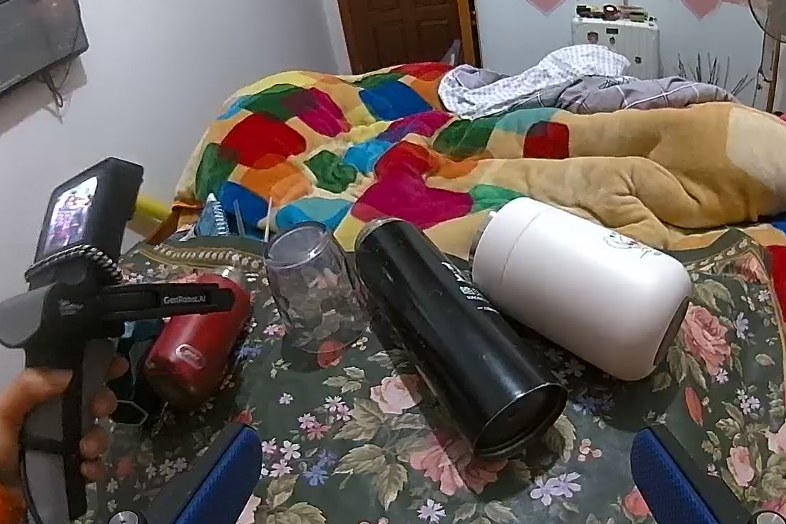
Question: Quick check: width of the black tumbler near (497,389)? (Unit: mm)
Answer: approximately 57 mm

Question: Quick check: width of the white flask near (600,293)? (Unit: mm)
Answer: approximately 77 mm

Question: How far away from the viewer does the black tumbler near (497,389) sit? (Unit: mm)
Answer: approximately 218 mm

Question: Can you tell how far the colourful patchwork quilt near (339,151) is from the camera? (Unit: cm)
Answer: approximately 83.2 cm

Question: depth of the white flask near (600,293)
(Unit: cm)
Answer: approximately 23.8 cm

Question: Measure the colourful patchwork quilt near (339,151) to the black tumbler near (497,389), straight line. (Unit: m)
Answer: approximately 0.746 m

